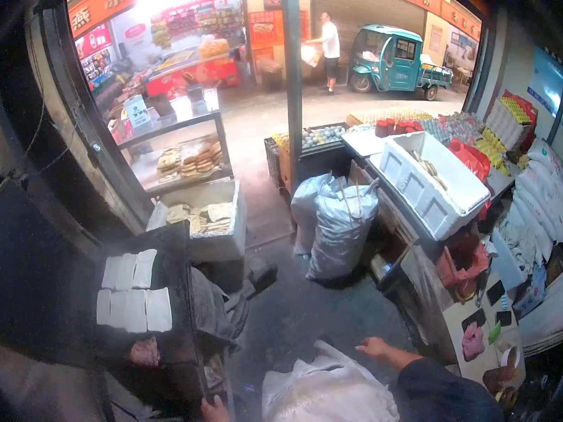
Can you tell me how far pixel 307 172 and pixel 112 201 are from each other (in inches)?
43.06

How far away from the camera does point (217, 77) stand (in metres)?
3.044

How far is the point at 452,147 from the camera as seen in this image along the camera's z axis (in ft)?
2.742

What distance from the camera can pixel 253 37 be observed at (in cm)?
265.5

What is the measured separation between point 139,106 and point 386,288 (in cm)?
187.0

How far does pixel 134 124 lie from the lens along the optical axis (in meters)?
0.949

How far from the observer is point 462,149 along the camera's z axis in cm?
80.1

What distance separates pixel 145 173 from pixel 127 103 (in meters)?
0.485

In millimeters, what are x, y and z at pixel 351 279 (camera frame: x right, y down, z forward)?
(487, 477, 1396)

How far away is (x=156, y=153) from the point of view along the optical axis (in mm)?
1306

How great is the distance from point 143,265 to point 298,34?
1.155 m

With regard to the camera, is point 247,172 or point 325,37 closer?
point 247,172

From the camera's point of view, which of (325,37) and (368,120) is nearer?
(368,120)

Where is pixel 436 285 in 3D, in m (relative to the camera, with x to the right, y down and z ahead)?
(0.684, 0.324, 0.732)

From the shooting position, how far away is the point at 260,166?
2219 millimetres

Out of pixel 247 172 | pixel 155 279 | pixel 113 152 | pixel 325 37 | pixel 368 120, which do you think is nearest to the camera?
pixel 155 279

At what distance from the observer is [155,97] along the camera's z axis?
0.919 meters

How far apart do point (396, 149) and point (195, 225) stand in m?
1.171

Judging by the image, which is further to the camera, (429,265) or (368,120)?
(368,120)

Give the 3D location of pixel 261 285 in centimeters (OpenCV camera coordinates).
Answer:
(-12.9, 48.5, 135.1)

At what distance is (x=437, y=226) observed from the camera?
2.293 ft

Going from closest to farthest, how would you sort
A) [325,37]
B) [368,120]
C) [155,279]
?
[155,279], [368,120], [325,37]

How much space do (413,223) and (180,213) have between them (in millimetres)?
1311
